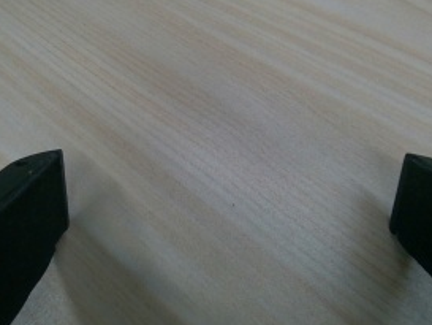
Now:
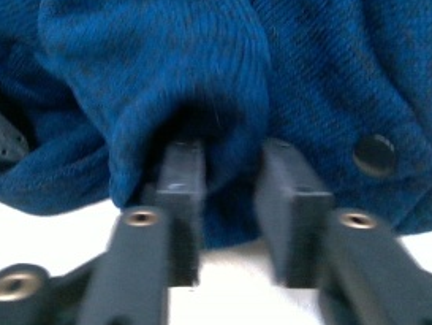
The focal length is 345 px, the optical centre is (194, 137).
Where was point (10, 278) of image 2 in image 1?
on the gripper
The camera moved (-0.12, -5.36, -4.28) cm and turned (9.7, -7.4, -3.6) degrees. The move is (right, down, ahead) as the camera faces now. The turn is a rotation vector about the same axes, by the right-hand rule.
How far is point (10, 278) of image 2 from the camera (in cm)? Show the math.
Match in image 1: it moves with the camera, so can't triangulate
Estimated depth ≈ 5.8 cm
